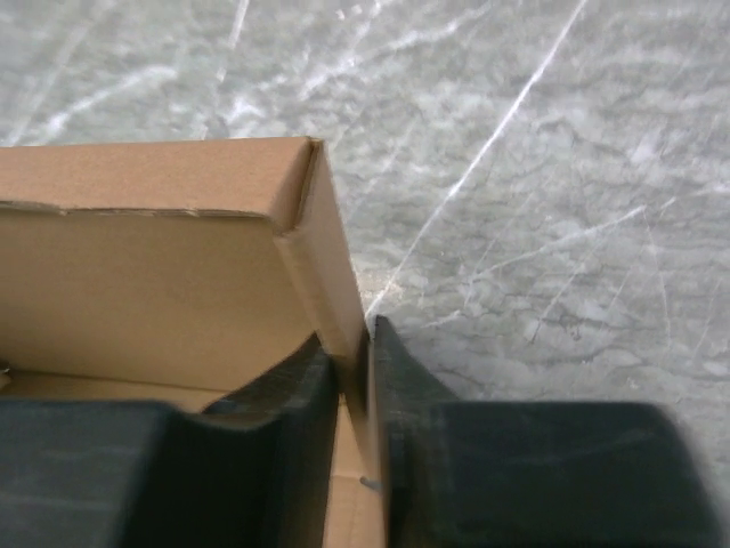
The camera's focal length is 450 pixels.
Comparing point x=443, y=251 and point x=355, y=37, the more distant object is point x=355, y=37.
Point x=183, y=300 and point x=629, y=22 differ in depth, and the closer of them is point x=183, y=300.
The camera is separated from point x=599, y=153 by 0.232 m.
